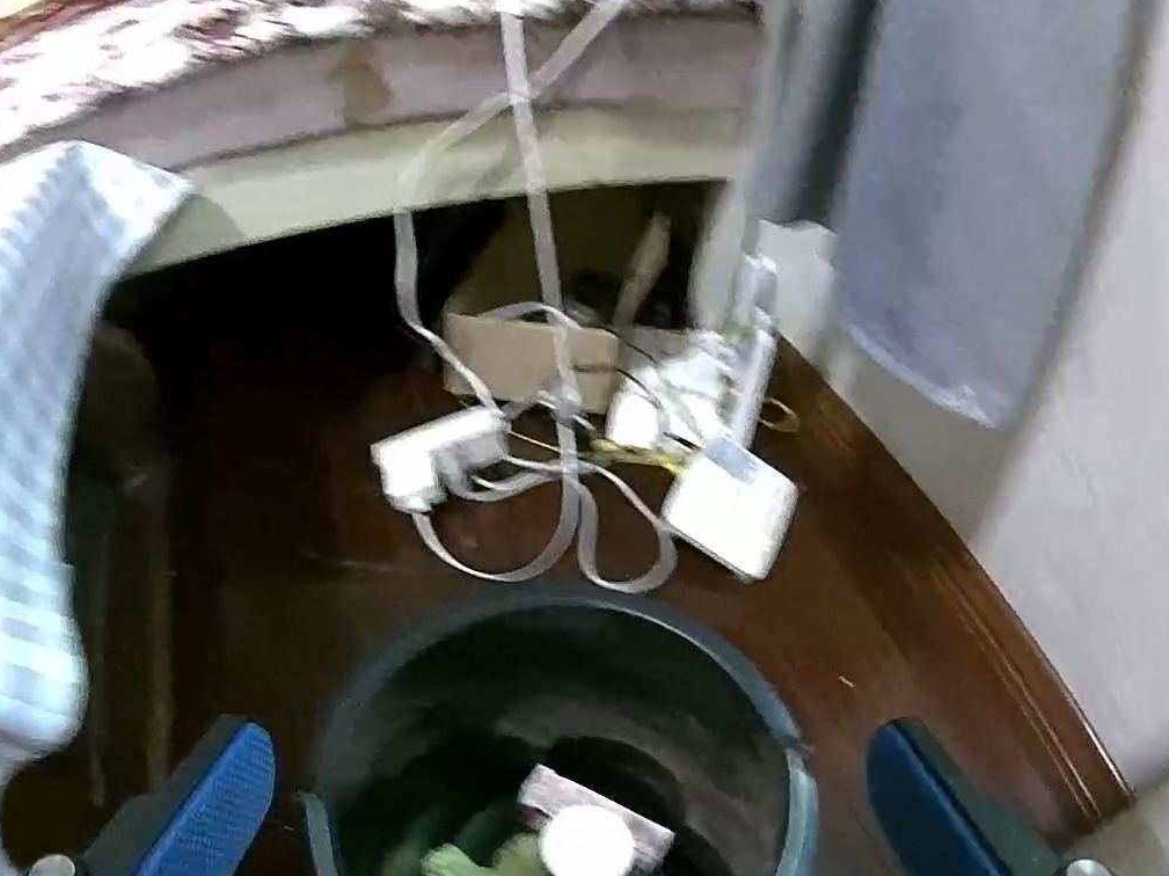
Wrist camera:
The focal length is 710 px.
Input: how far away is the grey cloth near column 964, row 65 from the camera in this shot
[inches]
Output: 11.6 inches
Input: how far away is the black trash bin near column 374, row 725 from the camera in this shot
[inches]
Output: 14.1 inches
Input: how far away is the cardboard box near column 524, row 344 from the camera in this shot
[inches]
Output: 31.2 inches
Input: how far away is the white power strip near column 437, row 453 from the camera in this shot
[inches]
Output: 28.7 inches
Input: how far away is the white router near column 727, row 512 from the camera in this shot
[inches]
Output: 27.8 inches
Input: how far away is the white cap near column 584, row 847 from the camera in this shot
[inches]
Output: 15.4 inches
